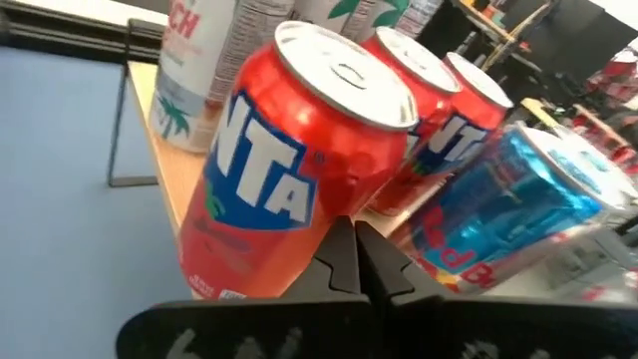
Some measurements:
Measured from the camera, the farther of the point at (151, 319) and the point at (487, 194) is the point at (487, 194).
Measured from the camera, the farther of the point at (336, 208) and the point at (611, 23) is the point at (611, 23).
Measured from the camera, the farther of the point at (543, 20) and the point at (39, 186) is the point at (543, 20).
The point at (121, 105) is at a depth of 26.4 centimeters.
The point at (336, 208) and the point at (611, 23) are 309.0 centimeters apart.
The 3D distance between the point at (543, 20) and the point at (39, 186) comes to 296.4 centimeters.
